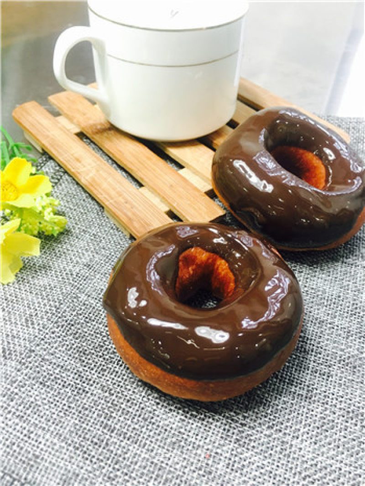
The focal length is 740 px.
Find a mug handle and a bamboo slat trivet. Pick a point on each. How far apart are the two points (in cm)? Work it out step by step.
Mug handle: at (98, 61), depth ≈ 39.4 cm
Bamboo slat trivet: at (137, 159), depth ≈ 40.7 cm
Difference in the image plane ≈ 5.5 cm
Depth difference = 40.7 − 39.4 = 1.3 cm
Distance = √(difference in the image plane² + depth difference²) = √(5.5² + 1.3²) = 5.7 cm
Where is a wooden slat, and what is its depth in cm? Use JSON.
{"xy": [139, 159], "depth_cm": 40.7}
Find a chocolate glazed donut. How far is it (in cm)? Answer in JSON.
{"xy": [196, 331], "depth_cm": 29.5}
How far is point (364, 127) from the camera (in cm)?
45.8
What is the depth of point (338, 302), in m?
0.351
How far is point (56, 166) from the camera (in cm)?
41.7
